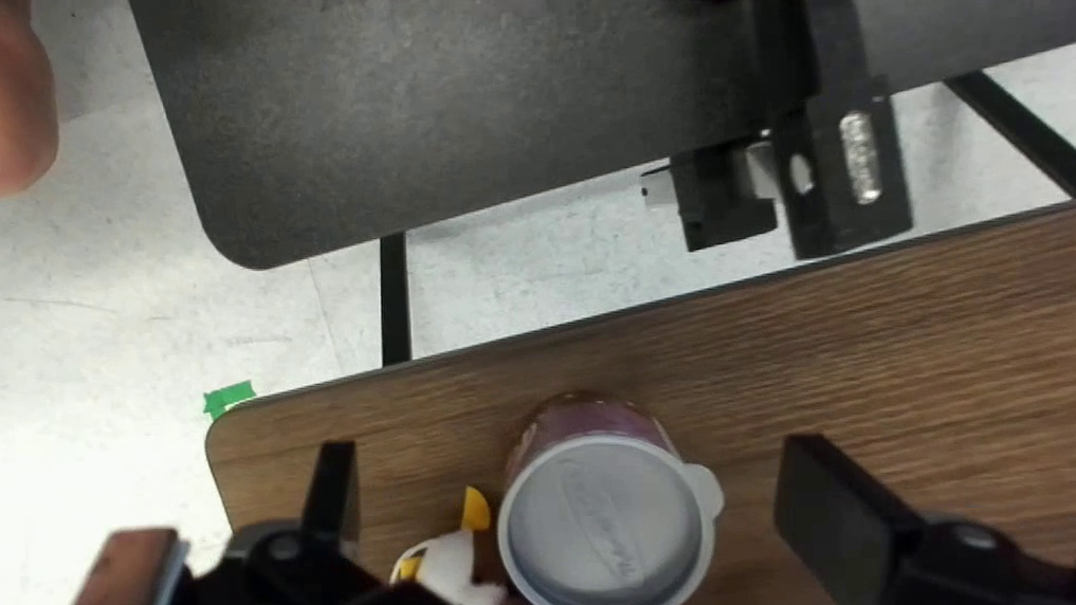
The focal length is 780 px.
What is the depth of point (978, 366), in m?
0.28
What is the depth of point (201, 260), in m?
1.05
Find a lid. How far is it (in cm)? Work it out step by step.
Position in the image: (602, 525)
Edges: (507, 495), (705, 570)
Apparent size = √((705 − 507)² + (570 − 495)²) = 212 px
Physical size ≈ 6.1 cm
Depth = focal length × physical size / apparent size = 780 × 6.1 / 212 = 22.4 cm
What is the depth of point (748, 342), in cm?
28.8
